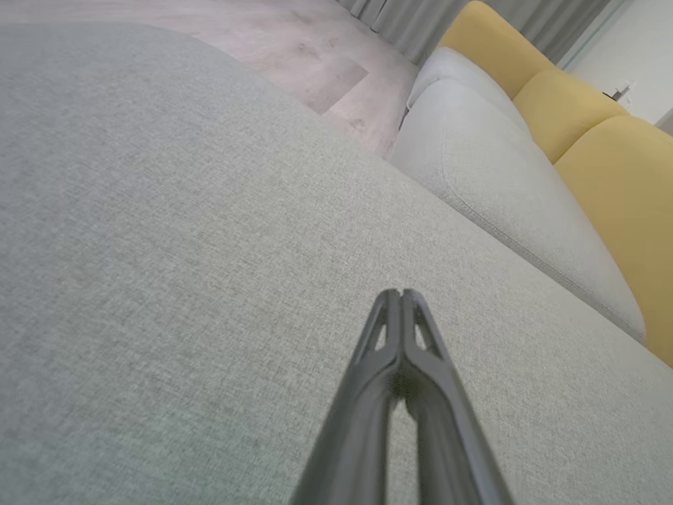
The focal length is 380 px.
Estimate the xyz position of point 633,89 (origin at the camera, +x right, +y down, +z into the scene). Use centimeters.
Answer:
(154.2, -86.7, 177.0)

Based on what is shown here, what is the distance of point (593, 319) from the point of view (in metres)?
0.39

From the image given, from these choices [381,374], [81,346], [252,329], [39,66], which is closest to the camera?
[381,374]

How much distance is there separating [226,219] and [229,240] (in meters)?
0.01

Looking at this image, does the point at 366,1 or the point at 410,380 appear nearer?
the point at 410,380

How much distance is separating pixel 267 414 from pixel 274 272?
7.3cm

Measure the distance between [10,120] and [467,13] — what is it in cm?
280.6

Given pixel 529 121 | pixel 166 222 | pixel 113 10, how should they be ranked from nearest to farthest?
pixel 166 222 → pixel 113 10 → pixel 529 121

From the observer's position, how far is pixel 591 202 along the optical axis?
43.40 inches

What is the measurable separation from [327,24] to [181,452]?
2.77 meters

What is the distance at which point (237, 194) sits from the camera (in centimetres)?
23.0

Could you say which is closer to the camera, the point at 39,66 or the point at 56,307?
the point at 56,307

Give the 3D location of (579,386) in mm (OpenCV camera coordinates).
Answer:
(186, 103, 259)

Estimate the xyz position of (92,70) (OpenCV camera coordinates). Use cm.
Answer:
(-15.0, -11.2, 26.0)

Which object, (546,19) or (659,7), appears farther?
(546,19)

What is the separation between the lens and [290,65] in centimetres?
156.8

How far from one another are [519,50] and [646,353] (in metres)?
2.48

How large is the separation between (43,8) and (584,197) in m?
1.55

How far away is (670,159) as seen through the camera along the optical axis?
917 millimetres

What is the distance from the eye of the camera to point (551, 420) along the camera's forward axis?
0.713 ft

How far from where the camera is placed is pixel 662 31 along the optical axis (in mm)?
1795

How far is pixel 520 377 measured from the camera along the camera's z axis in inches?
9.20

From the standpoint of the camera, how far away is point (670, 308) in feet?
2.19
